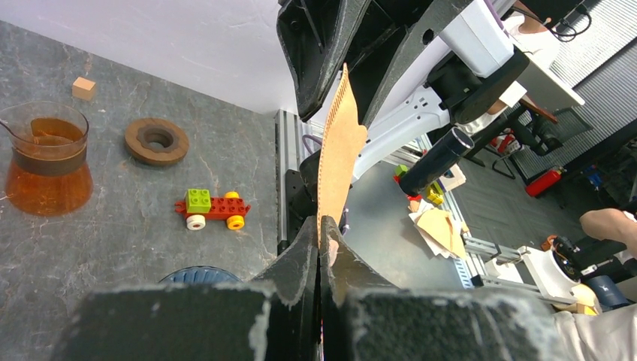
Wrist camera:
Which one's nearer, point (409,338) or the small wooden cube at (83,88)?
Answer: point (409,338)
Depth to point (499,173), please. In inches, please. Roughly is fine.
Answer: 145 inches
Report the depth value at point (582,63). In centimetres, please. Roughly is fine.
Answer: 351 centimetres
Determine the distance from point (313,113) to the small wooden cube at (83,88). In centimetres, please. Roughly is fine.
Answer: 56 centimetres
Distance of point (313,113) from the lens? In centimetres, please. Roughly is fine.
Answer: 17 centimetres
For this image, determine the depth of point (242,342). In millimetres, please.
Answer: 30 millimetres
